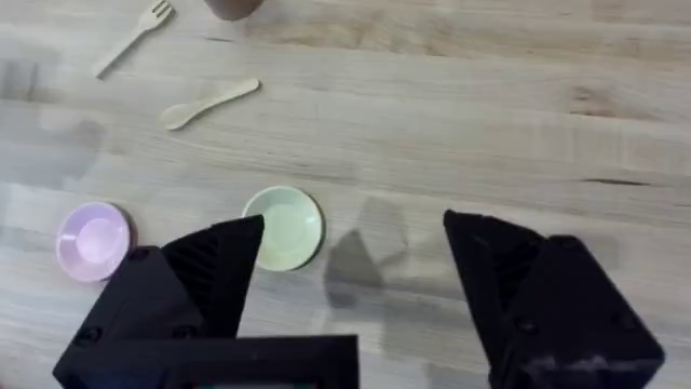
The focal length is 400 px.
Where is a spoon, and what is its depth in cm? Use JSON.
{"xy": [176, 117], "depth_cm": 40.7}
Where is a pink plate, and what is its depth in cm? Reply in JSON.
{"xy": [94, 238], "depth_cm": 40.0}
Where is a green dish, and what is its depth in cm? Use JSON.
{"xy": [294, 220], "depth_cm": 37.3}
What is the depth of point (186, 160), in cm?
40.3
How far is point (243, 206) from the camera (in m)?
0.39
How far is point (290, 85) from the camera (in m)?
0.40
